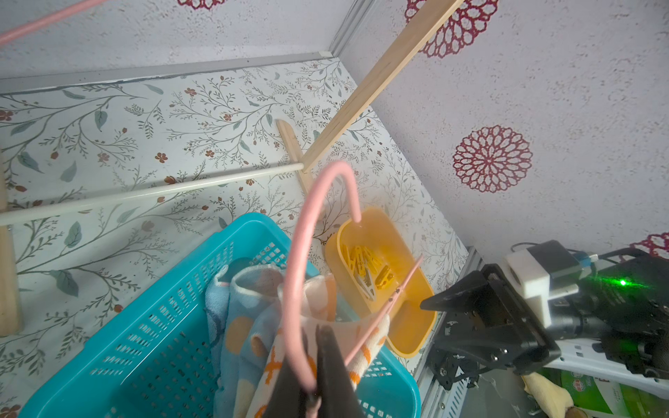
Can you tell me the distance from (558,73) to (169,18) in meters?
0.761

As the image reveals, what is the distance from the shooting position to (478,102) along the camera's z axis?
0.593 metres

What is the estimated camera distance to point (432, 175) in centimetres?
74.0

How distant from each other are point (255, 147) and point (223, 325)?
0.953ft

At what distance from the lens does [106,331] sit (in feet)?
0.656

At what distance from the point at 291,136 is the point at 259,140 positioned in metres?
0.071

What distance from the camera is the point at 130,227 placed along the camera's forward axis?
314 mm

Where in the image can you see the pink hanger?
[287,289]

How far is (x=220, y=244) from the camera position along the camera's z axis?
0.887 feet

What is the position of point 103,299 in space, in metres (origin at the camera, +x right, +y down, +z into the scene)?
(-0.256, 0.103, 0.279)

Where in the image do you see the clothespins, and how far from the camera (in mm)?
(365, 264), 483 mm

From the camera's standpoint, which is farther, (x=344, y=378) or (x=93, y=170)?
(x=93, y=170)

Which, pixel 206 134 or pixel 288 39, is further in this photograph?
pixel 288 39

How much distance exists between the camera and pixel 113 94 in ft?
1.191

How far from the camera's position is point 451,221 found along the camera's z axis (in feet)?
2.463

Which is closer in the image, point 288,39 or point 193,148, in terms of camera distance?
point 193,148

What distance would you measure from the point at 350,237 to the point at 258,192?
208 millimetres

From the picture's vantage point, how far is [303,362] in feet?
0.212

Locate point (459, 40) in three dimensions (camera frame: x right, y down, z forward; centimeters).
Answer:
(34.6, -38.2, 57.1)
